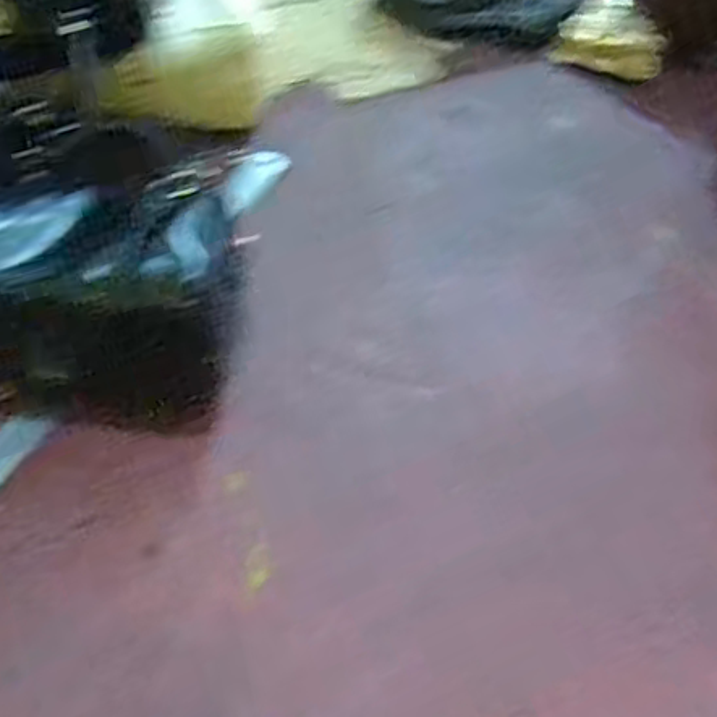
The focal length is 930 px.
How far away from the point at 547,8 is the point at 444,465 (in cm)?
54.9

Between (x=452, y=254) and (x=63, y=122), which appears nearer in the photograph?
(x=63, y=122)

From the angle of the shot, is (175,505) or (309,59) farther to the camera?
(309,59)

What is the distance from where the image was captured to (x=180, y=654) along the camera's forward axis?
56.6 cm

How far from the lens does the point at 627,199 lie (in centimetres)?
80.7

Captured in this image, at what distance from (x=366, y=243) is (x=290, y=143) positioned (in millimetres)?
145

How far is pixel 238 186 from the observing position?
795 millimetres

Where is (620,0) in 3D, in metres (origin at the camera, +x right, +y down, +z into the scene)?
(0.273, -0.372, 0.961)

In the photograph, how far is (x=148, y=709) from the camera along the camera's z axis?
54.5 cm

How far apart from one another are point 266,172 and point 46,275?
10.62 inches

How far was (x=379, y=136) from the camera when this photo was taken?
0.874 meters

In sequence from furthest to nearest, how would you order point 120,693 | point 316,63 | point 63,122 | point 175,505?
point 316,63
point 63,122
point 175,505
point 120,693

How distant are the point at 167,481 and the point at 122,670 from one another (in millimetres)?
119

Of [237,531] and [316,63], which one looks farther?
[316,63]

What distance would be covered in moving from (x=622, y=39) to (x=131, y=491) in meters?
0.701

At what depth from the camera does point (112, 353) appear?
616mm

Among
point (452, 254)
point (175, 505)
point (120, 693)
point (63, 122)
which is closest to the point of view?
point (120, 693)

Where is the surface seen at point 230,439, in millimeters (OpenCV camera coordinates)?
(-87, 55, 639)

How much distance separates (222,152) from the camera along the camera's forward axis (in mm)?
809

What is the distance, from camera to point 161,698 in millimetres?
552

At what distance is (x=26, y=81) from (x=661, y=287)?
53.0 centimetres

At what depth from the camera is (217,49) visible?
0.744 meters

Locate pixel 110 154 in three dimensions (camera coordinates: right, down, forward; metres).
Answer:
(-0.187, -0.154, 0.698)
